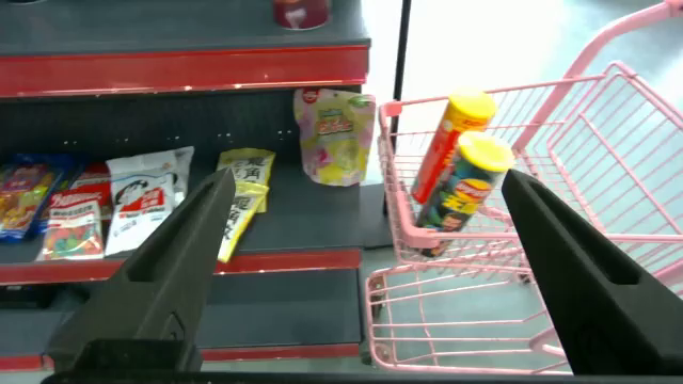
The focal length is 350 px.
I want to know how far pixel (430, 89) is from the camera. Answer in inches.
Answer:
81.4 inches
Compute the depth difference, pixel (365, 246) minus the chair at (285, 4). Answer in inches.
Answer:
No chair in view, so I can't say.
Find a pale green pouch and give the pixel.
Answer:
(334, 133)
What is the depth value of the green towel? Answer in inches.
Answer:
There isn't a green towel in this view.
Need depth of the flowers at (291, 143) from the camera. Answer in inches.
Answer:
I can't see the flowers here.
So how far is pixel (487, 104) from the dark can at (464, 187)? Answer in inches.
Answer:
5.4 inches
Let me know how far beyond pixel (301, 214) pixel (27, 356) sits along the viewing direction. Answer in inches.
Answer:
8.4 inches
